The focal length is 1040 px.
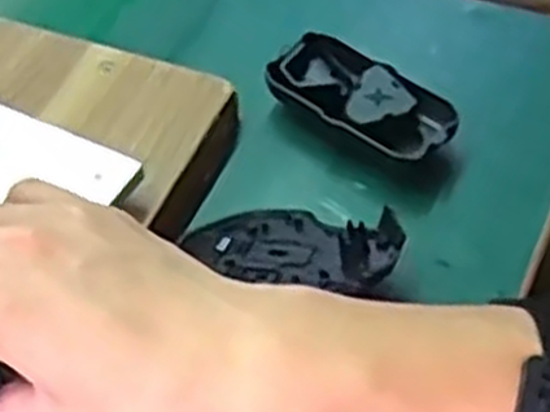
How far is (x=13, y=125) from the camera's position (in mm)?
540

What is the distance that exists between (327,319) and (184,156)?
226 mm

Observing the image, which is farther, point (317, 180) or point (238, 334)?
point (317, 180)

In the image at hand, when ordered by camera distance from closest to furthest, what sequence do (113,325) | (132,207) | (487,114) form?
(113,325) < (132,207) < (487,114)

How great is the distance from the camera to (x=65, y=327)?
1.122 feet

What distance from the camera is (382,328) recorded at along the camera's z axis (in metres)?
0.349

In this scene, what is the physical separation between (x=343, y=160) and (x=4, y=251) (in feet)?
0.878

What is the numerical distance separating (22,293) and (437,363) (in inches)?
5.47

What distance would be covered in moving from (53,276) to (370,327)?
0.108 metres

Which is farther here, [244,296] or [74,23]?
[74,23]

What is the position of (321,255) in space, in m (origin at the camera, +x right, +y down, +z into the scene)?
(0.022, 0.024, 0.505)

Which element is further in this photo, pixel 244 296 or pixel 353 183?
pixel 353 183

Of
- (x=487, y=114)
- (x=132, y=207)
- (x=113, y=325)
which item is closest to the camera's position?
(x=113, y=325)

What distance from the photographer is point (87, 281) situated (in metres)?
0.349

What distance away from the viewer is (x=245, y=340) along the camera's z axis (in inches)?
13.47

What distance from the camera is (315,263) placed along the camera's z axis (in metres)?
0.503

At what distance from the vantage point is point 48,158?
0.528 m

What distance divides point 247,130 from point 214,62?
0.044m

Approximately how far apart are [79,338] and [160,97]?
0.848 ft

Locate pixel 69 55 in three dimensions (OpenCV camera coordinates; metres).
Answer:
(-0.119, -0.087, 0.603)

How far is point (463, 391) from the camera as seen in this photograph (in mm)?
342

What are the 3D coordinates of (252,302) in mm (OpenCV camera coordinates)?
(-8, 33, 357)

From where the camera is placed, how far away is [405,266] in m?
0.531
